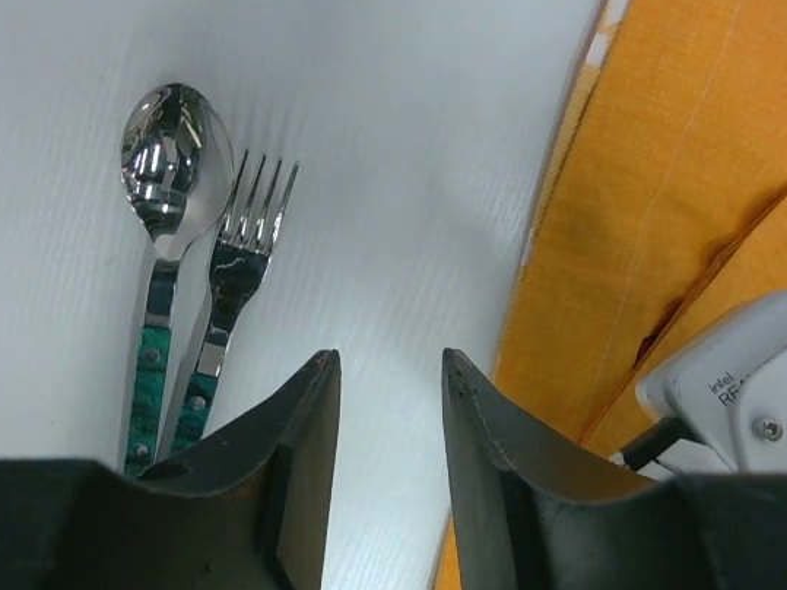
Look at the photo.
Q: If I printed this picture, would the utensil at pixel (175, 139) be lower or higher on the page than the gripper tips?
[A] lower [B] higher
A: B
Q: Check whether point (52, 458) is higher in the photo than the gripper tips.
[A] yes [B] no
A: B
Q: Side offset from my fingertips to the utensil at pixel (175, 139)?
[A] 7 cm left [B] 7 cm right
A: A
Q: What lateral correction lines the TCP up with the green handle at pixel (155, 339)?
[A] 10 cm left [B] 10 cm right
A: A
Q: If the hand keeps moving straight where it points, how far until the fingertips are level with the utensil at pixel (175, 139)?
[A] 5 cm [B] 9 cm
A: B
